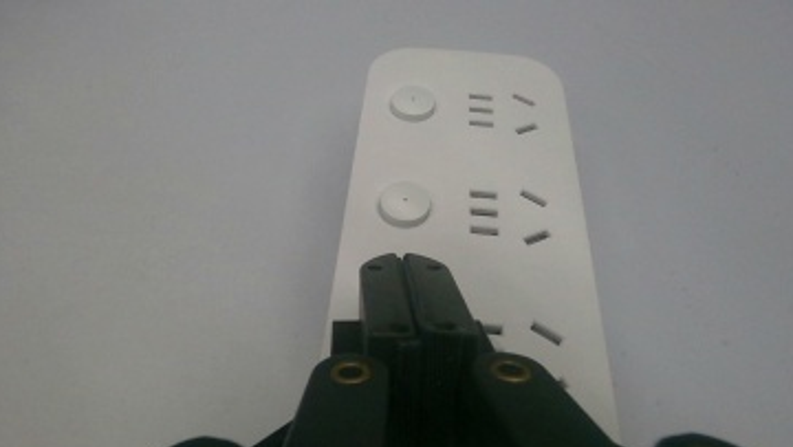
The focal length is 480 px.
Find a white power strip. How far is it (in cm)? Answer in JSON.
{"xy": [465, 192], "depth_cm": 13.7}
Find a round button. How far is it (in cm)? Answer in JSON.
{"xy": [404, 205], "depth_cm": 13.2}
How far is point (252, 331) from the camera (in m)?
0.150
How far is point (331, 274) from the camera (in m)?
0.161
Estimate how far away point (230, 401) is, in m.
0.138
